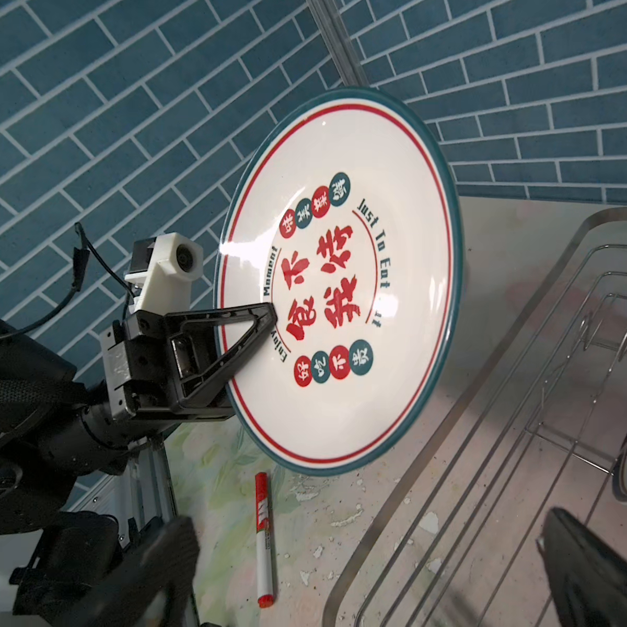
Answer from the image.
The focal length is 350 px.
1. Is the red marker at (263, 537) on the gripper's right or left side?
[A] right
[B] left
B
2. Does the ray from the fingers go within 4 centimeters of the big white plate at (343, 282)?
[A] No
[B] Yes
B
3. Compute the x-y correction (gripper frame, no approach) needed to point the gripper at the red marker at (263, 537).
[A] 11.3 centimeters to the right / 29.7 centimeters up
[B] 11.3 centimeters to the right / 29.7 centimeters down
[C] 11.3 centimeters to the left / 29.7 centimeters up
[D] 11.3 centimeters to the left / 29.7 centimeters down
D
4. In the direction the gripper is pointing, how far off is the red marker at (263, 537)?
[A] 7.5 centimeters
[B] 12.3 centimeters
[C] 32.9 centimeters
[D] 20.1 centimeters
D
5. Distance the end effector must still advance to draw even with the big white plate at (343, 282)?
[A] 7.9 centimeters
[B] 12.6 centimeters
B
